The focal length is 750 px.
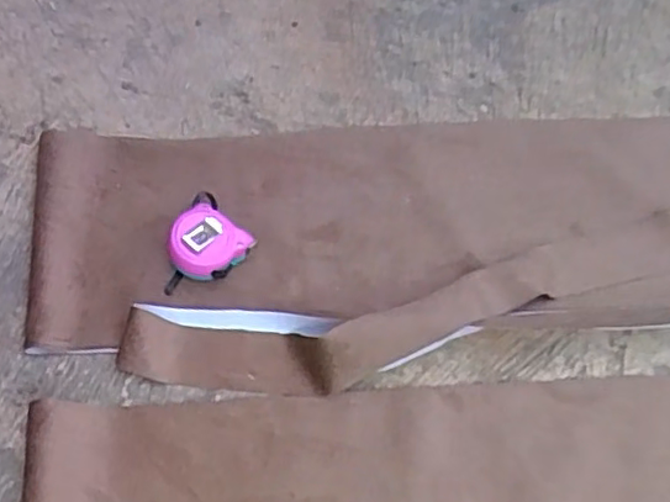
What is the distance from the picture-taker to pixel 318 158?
0.687 meters

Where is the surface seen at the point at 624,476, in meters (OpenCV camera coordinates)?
(0.204, 0.163, 0.587)

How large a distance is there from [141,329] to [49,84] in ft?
0.944

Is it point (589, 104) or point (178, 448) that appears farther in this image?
point (589, 104)

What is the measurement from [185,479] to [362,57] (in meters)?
0.447

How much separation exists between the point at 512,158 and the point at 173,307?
0.339 meters

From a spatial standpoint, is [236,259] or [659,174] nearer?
[236,259]

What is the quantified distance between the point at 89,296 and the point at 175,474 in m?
0.162

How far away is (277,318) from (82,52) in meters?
0.346

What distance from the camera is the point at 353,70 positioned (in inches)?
29.67

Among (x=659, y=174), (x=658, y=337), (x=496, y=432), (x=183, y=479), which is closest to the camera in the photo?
(x=183, y=479)

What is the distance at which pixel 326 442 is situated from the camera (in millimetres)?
564

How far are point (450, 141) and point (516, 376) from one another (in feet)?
0.742

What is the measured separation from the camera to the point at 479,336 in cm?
62.4

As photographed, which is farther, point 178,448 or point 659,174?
point 659,174

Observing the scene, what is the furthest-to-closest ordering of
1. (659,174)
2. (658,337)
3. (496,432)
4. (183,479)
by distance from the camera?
(659,174), (658,337), (496,432), (183,479)

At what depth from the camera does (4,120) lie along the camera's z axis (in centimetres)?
65.8

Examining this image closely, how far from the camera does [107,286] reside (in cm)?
59.7

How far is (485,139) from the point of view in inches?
28.64

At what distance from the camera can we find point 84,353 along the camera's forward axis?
56.5cm

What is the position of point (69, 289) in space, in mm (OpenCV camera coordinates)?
(-217, 32, 590)

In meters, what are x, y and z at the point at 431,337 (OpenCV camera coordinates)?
(0.069, 0.064, 0.576)

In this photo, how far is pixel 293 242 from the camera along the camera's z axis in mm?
649
